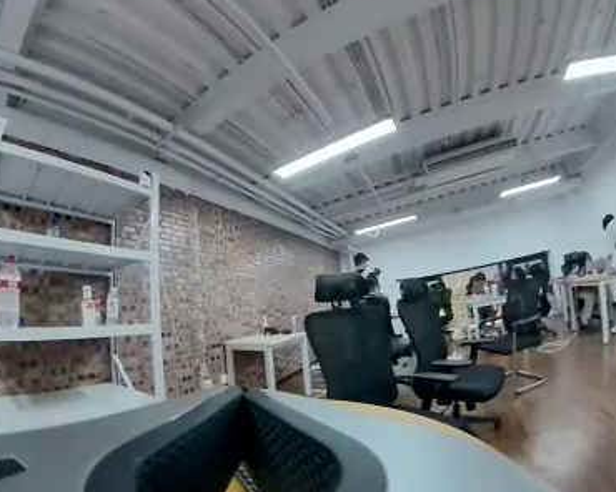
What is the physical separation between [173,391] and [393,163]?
3741 millimetres

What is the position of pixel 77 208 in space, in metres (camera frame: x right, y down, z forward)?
(-1.464, -0.274, 1.195)

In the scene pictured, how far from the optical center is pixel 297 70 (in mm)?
1522

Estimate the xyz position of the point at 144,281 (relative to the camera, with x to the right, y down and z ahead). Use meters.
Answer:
(-1.256, 0.270, 1.655)

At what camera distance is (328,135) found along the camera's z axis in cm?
272.7

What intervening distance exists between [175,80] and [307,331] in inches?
79.19

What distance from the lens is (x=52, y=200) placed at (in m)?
1.02

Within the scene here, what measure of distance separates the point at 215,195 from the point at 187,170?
1.365ft

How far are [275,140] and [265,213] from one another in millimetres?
1042

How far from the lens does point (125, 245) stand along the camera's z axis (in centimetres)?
157.4

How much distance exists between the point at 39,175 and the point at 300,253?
3440 mm

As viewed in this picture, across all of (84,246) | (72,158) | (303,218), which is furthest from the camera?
(303,218)

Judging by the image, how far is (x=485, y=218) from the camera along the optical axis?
3.84 metres

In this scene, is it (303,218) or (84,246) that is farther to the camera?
(303,218)

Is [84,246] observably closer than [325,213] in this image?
Yes

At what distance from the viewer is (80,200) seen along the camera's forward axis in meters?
1.12

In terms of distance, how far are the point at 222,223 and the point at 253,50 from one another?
1.68m

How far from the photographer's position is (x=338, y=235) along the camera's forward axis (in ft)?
16.07

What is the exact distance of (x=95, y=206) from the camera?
1.24 meters

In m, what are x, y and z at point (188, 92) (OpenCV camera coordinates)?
(-0.907, -1.276, 1.718)

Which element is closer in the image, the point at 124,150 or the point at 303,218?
the point at 124,150

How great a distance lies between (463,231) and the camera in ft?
13.29

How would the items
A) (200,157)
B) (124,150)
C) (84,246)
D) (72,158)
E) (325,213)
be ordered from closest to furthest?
1. (84,246)
2. (72,158)
3. (124,150)
4. (200,157)
5. (325,213)
